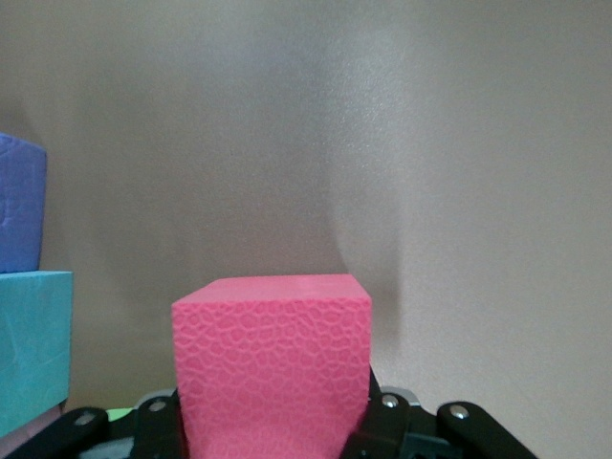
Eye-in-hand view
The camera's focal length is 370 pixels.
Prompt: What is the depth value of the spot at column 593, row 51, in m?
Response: ~0.178 metres

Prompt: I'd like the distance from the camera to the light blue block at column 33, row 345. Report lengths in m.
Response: ~0.154 metres

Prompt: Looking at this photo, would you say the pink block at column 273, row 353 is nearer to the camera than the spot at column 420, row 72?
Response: Yep

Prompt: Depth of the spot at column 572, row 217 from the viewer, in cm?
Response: ~17.4 centimetres

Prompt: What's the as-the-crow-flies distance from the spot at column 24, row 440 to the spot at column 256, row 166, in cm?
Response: ~16.5 centimetres

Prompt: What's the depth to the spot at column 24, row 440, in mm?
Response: ~168 millimetres

